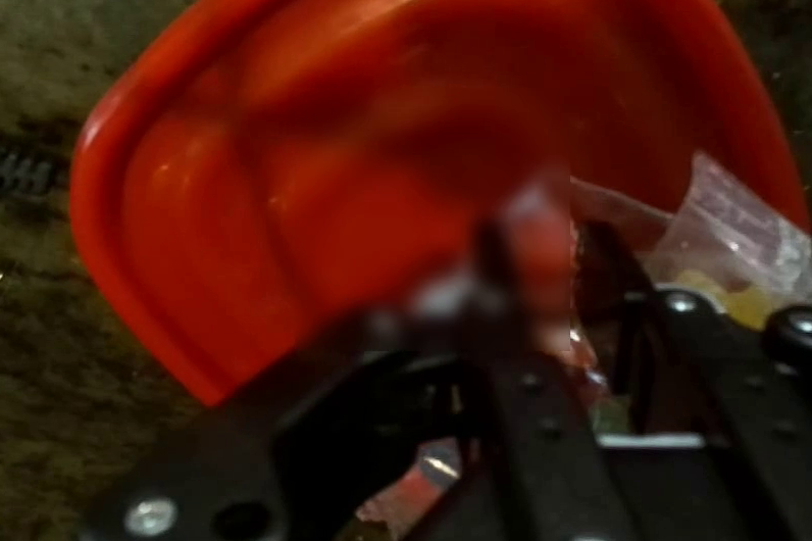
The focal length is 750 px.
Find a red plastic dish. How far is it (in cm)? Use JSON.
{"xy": [471, 34], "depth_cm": 15.7}
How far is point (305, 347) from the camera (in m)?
0.115
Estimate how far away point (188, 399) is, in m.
0.221
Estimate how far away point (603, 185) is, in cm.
17.4
